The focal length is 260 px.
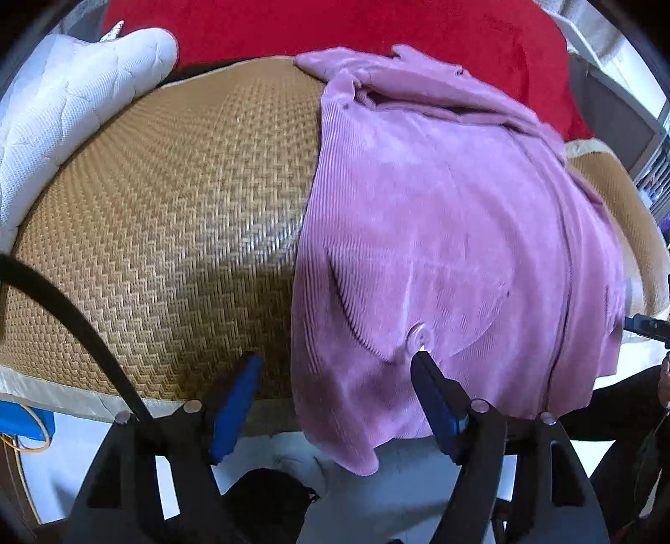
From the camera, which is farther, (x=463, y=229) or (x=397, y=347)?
(x=463, y=229)

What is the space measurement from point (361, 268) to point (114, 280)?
12.2 centimetres

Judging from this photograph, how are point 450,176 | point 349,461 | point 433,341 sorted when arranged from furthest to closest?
point 450,176
point 433,341
point 349,461

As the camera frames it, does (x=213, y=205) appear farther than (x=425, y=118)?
No

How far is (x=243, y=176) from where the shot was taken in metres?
0.132

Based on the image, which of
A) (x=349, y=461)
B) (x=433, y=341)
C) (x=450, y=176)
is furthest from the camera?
(x=450, y=176)

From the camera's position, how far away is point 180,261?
0.347ft

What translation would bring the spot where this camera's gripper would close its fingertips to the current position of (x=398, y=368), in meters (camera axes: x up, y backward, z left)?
(0.000, 0.026, -0.028)

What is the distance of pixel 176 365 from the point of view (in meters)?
0.094

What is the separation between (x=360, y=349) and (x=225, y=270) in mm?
68

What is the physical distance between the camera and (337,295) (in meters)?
0.105

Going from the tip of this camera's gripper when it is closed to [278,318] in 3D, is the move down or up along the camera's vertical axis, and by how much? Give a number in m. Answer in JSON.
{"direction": "up", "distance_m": 0.021}

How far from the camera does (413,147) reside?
0.496 feet

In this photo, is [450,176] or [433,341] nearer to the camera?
[433,341]

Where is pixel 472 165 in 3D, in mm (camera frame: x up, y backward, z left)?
(90, -157, -103)

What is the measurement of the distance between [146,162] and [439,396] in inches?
8.59

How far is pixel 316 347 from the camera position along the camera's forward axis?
0.099 m

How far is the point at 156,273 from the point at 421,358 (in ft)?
0.404

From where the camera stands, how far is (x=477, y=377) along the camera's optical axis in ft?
0.396

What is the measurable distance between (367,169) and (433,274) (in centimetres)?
6.8

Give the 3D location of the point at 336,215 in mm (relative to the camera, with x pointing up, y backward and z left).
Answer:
(33, -117, -1)

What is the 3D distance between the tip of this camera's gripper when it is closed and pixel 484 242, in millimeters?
108

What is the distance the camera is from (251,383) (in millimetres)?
87

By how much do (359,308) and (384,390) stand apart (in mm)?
38

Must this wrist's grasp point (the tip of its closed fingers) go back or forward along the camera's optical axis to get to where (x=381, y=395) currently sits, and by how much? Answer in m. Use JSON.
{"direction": "back", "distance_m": 0.027}

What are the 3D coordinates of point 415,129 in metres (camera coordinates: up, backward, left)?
(0.121, -0.164, -0.062)

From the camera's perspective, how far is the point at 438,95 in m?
0.167
